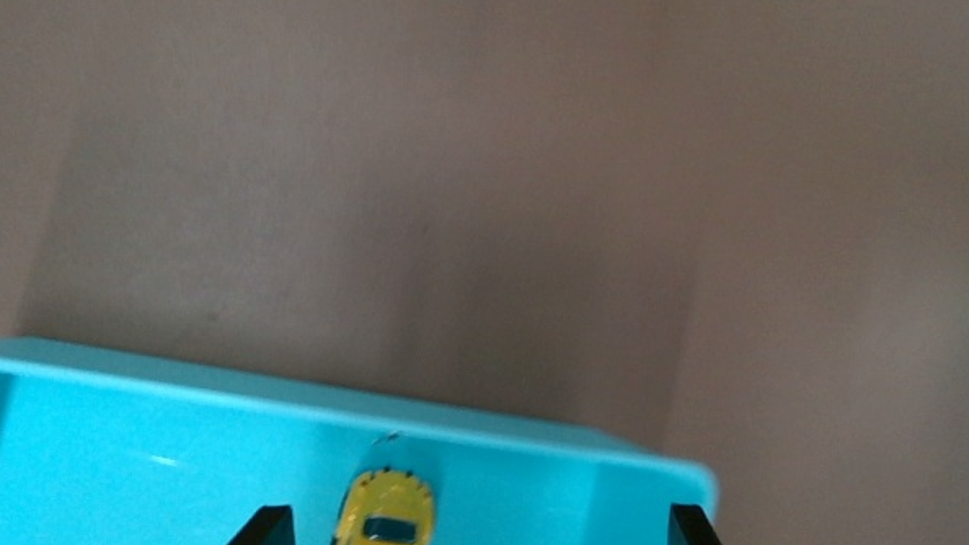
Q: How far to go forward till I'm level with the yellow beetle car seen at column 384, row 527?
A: The yellow beetle car seen at column 384, row 527: 11.1 cm.
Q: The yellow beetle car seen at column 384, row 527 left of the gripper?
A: Yes
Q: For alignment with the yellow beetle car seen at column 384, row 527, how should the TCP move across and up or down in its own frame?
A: It's 5.1 cm left and 5.9 cm down.
